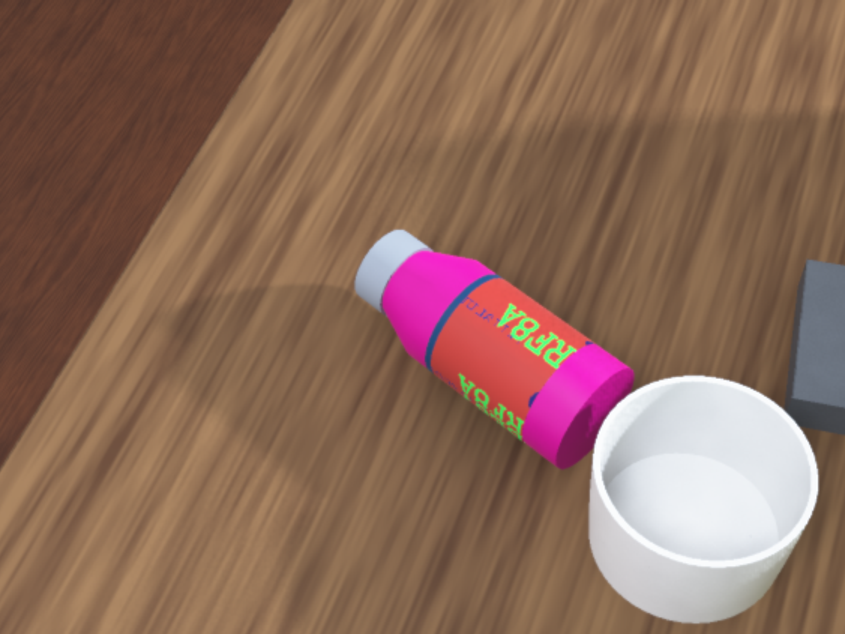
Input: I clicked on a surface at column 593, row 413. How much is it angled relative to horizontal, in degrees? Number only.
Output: 90
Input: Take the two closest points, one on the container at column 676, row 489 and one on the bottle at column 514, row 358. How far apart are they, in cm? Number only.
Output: 1
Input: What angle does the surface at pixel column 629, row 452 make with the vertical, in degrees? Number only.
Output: 4
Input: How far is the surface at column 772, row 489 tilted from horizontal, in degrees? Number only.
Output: 86
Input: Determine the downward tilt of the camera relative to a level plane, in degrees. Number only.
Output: 53
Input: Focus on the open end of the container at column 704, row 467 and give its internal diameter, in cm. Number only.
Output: 7
